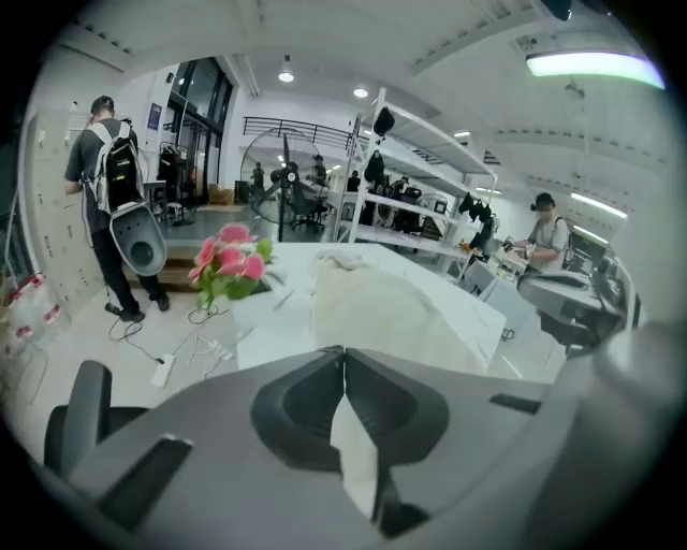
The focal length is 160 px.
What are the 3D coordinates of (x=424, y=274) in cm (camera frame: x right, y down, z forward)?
(32.5, 1.1, 60.7)

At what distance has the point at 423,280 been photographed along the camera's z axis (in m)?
0.547

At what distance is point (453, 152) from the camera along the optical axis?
57.68 inches

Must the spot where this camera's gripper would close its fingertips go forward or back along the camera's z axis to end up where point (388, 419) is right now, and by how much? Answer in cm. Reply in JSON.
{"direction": "back", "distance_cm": 4.7}

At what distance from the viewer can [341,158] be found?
5.985 meters

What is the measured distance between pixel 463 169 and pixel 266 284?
3029 mm

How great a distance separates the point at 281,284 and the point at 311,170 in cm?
132.5

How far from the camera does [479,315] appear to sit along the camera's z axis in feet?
1.272

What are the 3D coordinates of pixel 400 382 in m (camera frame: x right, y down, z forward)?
(0.026, 0.050, 0.062)

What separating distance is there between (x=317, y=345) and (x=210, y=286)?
0.548 feet

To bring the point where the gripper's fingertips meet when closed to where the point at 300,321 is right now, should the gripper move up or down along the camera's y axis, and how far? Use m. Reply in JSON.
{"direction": "down", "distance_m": 0.035}

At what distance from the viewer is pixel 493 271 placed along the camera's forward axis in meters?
1.369

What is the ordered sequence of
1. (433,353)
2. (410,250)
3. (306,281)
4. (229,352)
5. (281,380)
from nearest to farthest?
(281,380) < (229,352) < (433,353) < (306,281) < (410,250)

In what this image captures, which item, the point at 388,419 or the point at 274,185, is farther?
the point at 274,185

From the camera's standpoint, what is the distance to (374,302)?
36.8 centimetres

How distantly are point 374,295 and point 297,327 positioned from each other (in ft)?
0.678

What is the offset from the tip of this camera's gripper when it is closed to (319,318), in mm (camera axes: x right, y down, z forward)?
(-52, 33, 179)

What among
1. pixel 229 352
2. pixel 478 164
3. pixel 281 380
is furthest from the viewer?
pixel 478 164

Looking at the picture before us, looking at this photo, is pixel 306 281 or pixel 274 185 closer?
pixel 306 281

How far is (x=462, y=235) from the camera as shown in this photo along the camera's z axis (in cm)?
246.0

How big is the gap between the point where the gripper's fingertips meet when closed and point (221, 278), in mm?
162

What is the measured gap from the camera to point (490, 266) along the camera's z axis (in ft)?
4.966

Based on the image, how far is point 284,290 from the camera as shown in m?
0.345

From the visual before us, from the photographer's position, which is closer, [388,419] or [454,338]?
[388,419]

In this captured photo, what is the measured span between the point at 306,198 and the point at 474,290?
2.235 meters

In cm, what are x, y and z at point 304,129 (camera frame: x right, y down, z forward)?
(-152.9, -561.6, 507.7)

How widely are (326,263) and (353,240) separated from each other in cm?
102.5
